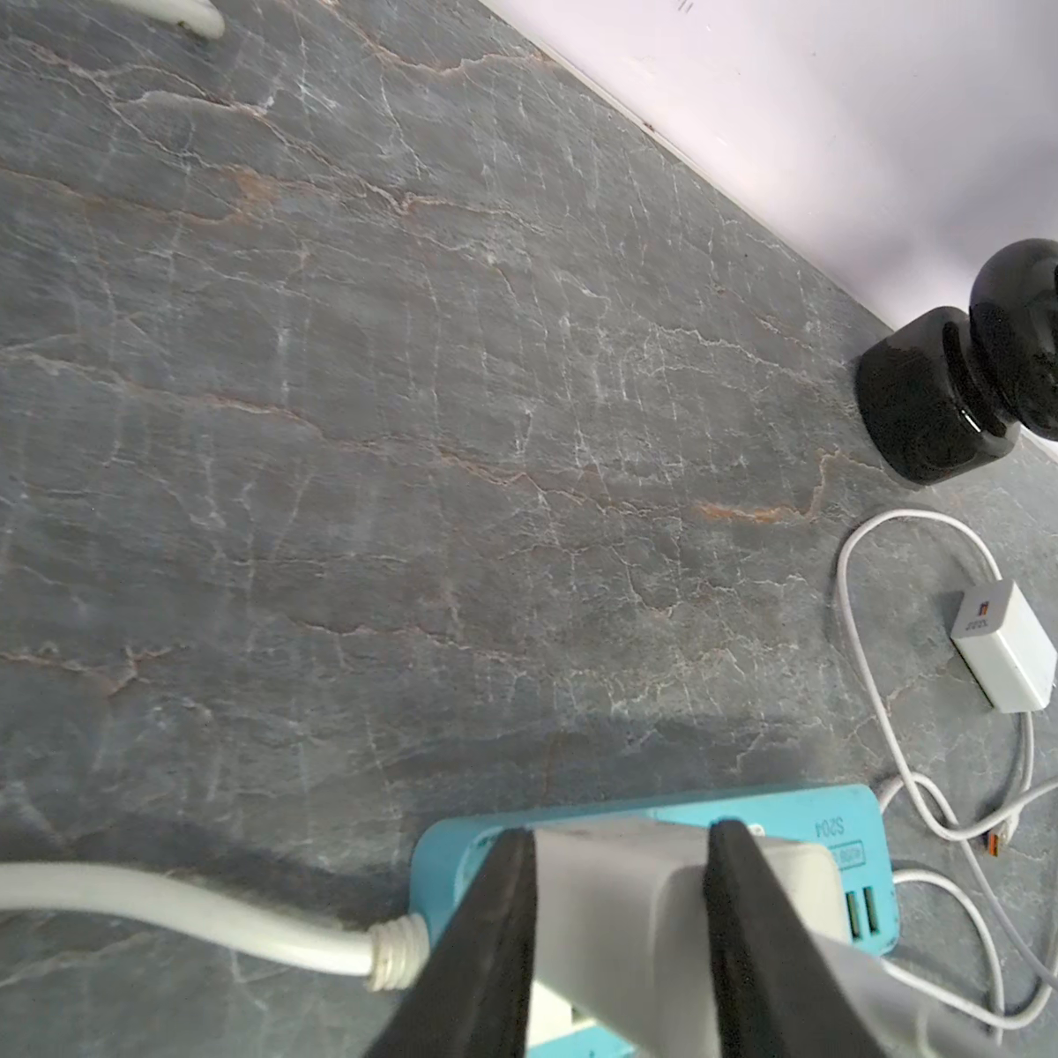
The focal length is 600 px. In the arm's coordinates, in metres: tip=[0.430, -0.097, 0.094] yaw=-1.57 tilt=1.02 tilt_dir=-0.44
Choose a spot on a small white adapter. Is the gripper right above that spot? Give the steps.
Small white adapter: pixel (1002, 641)
Where the gripper would land: (606, 858)
Gap right in the picture ≈ 0.294 m
Gap up in the picture ≈ 0.079 m
Picture right, in the arm's axes = (cos(yaw), sin(yaw)) = (cos(-1.57), sin(-1.57)) = (0.001, -1.000)
Picture up, in the arm's axes = (-sin(yaw), cos(yaw)) = (1.000, 0.001)
Move = gap right * picture right + gap up * picture up = 0.294 * (0.001, -1.000) + 0.079 * (1.000, 0.001) = (0.079, -0.294) m
New position = tip + move = (0.430, -0.097) + (0.079, -0.294) = (0.509, -0.391) m
Length of the move = sqrt(0.079^2 + (-0.294)^2) = 0.304 m
Lined up (within 0.02 m)? 0.304 >= 0.02, so no
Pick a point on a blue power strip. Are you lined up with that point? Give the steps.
Blue power strip: pixel (831, 817)
Where the gripper would land: (606, 858)
Gap right in the picture ≈ 0.118 m
Gap up in the picture ≈ 0.002 m
Picture right, in the arm's axes = (cos(yaw), sin(yaw)) = (cos(-1.57), sin(-1.57)) = (0.001, -1.000)
Picture up, in the arm's axes = (-sin(yaw), cos(yaw)) = (1.000, 0.001)
Move = gap right * picture right + gap up * picture up = 0.118 * (0.001, -1.000) + 0.002 * (1.000, 0.001) = (0.002, -0.118) m
New position = tip + move = (0.430, -0.097) + (0.002, -0.118) = (0.432, -0.215) m
Length of the move = sqrt(0.002^2 + (-0.118)^2) = 0.118 m
Lined up (within 0.02 m)? 0.118 >= 0.02, so no
